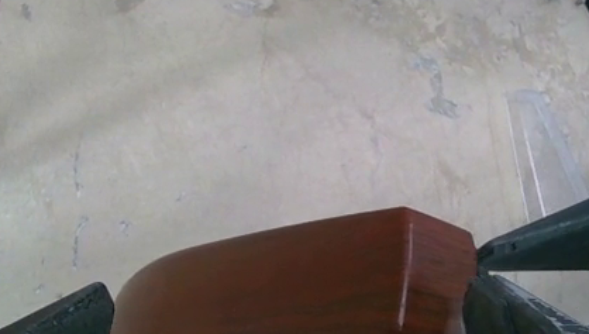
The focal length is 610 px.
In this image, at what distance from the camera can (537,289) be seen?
0.447 meters

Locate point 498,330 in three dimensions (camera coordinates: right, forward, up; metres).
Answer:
(0.043, 0.124, -0.034)

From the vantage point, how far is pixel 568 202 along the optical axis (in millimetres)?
505

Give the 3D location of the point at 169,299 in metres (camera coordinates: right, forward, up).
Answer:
(-0.046, 0.224, -0.049)

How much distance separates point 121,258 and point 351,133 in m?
0.183

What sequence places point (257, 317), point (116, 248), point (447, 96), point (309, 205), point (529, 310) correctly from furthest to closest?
point (447, 96) > point (309, 205) > point (116, 248) > point (257, 317) > point (529, 310)

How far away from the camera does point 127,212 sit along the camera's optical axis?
1.093 ft

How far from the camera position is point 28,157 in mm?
323

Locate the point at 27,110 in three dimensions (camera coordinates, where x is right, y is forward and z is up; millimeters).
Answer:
(-142, 332, 30)

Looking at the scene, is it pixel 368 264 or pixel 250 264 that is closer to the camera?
pixel 368 264

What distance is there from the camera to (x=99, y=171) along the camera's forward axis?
33.6 cm

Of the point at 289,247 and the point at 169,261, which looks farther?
the point at 169,261

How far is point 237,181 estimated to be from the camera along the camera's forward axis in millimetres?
371

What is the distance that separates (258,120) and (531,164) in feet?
0.820

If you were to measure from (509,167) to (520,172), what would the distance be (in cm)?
1.2

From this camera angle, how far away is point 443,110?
480 mm

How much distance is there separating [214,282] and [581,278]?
1.231 feet

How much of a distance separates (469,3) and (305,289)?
45.4cm

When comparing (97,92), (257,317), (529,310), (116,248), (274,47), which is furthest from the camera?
(274,47)

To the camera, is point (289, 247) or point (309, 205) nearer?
point (289, 247)

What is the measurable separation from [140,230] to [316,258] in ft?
0.603

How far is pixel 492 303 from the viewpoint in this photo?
131 mm

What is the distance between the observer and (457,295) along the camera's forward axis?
0.511 ft
